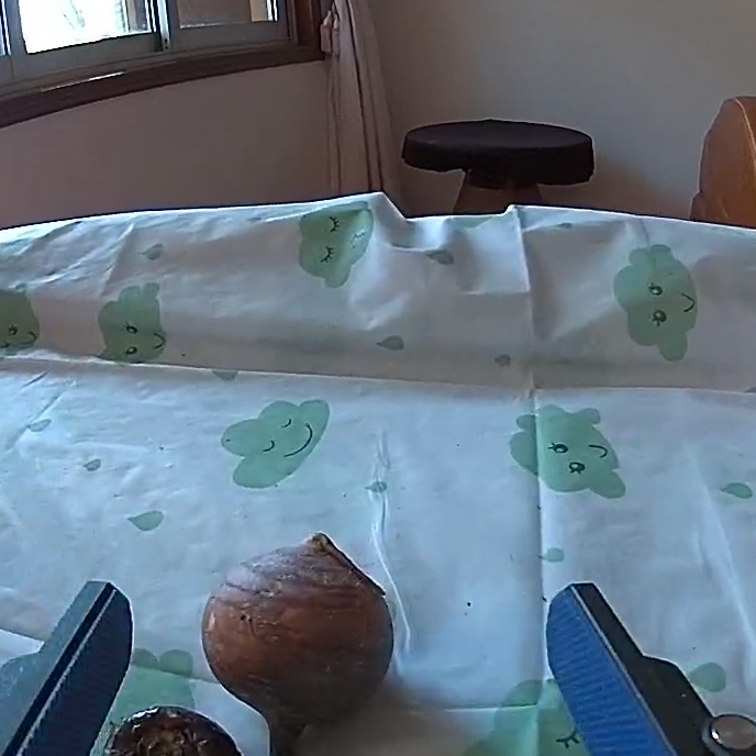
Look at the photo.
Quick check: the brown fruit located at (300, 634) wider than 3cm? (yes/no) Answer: yes
